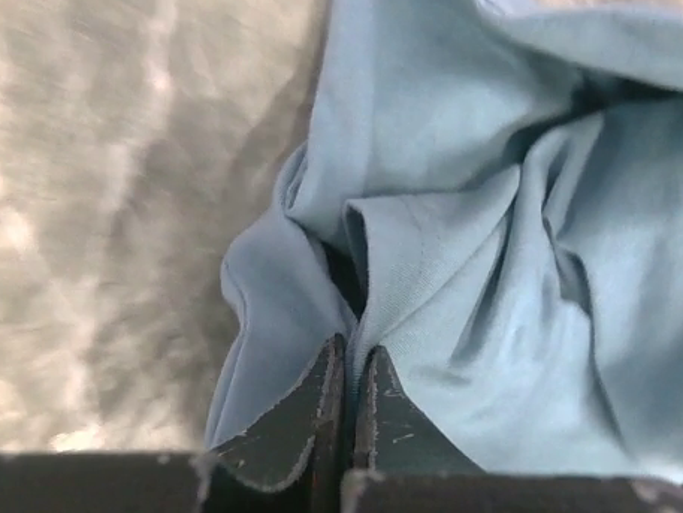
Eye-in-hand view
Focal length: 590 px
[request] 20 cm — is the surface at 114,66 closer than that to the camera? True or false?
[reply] true
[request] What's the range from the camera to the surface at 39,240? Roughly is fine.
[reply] approx. 15 cm
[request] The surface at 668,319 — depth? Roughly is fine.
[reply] approx. 19 cm
